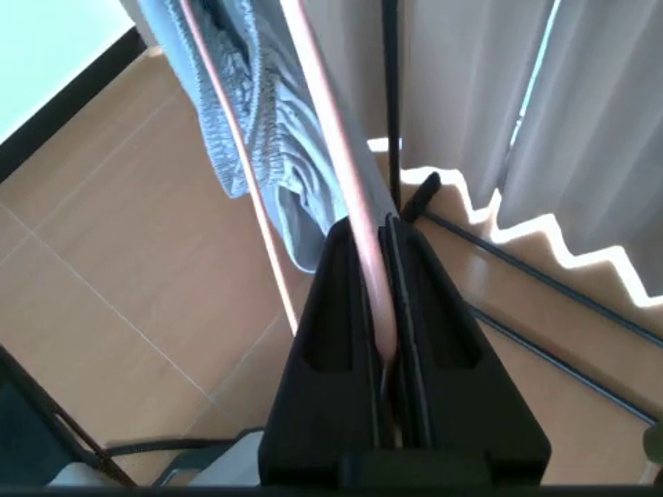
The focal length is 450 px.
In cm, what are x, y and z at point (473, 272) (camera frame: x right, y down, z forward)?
(35.8, 6.2, 112.9)

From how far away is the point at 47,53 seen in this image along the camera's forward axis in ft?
4.54

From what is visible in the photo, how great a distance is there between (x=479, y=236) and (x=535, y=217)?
147 mm

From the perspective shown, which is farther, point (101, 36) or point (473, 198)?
point (101, 36)

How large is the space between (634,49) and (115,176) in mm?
1335

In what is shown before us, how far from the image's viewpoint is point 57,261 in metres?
1.30

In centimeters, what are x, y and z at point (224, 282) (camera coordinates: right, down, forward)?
(-27.8, 9.0, 119.9)

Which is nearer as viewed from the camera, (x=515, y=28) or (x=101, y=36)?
(x=515, y=28)

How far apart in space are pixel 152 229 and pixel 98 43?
670mm

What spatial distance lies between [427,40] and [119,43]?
3.739 feet

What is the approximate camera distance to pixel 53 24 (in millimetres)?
1342

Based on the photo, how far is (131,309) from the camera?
1.21 m

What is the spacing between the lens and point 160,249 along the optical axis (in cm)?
126.9

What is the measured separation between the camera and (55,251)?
4.330ft

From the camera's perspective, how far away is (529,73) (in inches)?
29.18

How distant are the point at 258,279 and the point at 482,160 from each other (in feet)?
2.04

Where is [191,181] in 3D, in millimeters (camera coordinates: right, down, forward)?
(-410, -196, 1345)

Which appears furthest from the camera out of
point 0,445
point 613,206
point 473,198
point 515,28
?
point 473,198

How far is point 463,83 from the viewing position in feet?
2.84

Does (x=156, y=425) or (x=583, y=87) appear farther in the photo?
(x=156, y=425)

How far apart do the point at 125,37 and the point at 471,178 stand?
122.2 cm

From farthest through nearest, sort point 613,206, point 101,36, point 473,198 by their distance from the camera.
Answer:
point 101,36
point 473,198
point 613,206

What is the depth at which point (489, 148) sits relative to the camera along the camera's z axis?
3.130 ft
